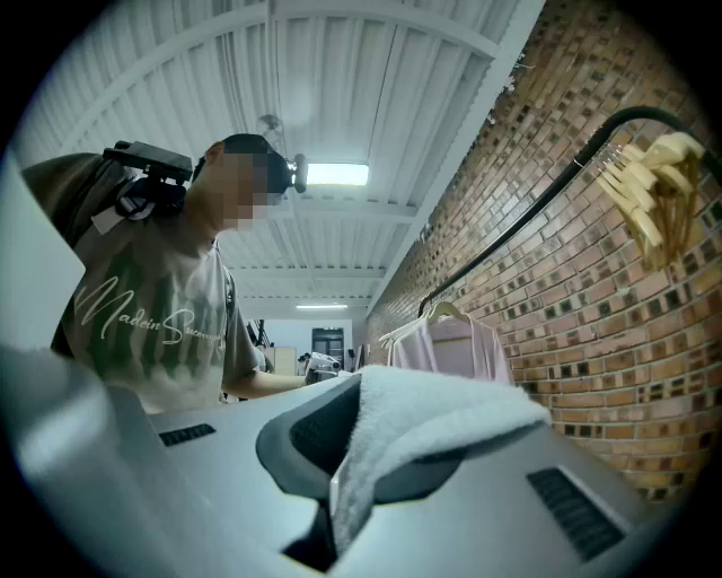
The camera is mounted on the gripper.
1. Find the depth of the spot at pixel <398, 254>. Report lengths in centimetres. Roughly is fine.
It's 221 centimetres away.
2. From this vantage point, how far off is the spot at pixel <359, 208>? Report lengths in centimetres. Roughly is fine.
Maybe 171 centimetres.
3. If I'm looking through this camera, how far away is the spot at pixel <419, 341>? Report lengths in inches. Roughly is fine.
The spot at pixel <419, 341> sits about 21 inches away.
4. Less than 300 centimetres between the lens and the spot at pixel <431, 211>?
yep
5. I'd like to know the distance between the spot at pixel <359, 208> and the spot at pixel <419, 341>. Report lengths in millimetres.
About 1584 millimetres.
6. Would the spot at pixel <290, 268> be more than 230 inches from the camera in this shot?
nope
